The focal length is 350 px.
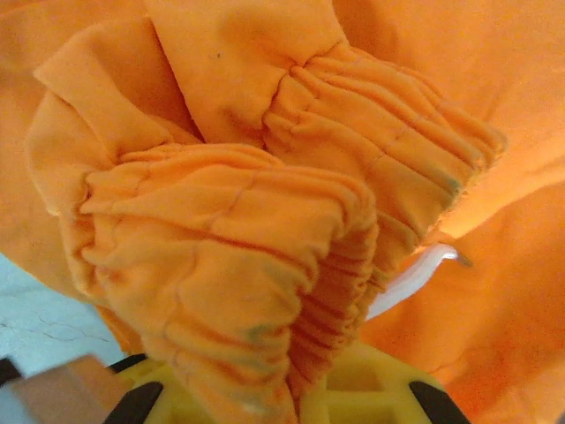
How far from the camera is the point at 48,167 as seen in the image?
0.073 m

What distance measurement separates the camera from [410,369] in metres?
0.066

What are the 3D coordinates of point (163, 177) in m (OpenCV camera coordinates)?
(-0.023, -0.007, 0.069)

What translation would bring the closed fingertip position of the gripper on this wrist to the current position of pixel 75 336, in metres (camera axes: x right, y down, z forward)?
(-0.111, 0.031, 0.093)

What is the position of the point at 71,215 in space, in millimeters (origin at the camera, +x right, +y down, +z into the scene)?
(-42, 0, 70)

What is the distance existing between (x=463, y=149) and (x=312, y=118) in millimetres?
34

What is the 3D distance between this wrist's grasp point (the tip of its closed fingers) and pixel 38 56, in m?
0.130

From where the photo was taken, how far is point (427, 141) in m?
0.076

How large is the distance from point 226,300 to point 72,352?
182 mm

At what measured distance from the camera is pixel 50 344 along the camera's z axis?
0.187m

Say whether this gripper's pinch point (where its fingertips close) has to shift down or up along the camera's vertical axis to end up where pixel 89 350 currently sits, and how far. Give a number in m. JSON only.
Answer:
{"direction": "down", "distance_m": 0.041}

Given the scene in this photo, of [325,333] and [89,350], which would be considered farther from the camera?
[89,350]

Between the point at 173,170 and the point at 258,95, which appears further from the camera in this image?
the point at 258,95

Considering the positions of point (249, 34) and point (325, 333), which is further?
point (249, 34)

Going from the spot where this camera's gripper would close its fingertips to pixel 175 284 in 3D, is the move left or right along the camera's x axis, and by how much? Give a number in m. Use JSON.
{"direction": "left", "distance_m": 0.019}

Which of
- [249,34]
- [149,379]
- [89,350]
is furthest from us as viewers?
[89,350]

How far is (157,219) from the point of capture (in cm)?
6.3

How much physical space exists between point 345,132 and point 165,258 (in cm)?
4.8

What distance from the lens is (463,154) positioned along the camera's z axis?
2.94 inches

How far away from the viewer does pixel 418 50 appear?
13.9cm

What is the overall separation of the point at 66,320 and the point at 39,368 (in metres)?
0.040

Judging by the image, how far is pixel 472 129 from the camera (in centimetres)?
8.1

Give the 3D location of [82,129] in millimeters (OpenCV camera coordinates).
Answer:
(-44, -19, 77)

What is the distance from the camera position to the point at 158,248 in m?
0.060

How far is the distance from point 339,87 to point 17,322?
0.650 feet

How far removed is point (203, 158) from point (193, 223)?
0.015 m

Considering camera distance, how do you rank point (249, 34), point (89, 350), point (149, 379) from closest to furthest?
point (149, 379) < point (249, 34) < point (89, 350)
